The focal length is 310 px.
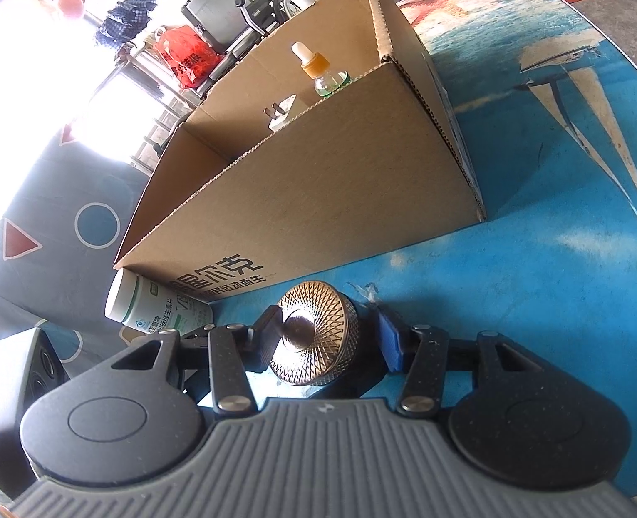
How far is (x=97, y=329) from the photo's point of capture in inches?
41.63

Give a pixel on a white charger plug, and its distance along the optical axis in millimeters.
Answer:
(282, 109), 305 millimeters

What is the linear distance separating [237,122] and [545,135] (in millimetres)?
351

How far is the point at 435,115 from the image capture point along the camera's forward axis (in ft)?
0.371

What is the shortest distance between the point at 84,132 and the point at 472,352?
1782 millimetres

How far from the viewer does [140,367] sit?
7.4 cm

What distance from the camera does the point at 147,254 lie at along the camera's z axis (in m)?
0.238

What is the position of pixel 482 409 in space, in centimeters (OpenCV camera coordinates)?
(3.3, 3.1, 5.1)

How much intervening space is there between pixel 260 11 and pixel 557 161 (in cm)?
154.3

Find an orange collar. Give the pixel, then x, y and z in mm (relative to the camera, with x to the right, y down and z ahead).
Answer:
[315,64], at (-3, -166, 230)

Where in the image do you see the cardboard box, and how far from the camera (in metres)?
(322,202), 0.161 metres

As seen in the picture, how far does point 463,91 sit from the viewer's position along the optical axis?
216mm

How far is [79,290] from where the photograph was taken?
1.034m

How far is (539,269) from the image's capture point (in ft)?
0.440

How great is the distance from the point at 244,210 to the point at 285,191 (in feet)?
0.101

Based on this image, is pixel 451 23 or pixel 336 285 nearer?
pixel 336 285

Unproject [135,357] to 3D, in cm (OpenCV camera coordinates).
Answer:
(-5.1, 2.8, 7.3)

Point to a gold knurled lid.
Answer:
[317, 330]

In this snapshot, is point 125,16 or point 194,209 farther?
point 125,16

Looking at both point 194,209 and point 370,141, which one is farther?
point 194,209

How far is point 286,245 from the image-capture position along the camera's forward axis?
0.205 metres
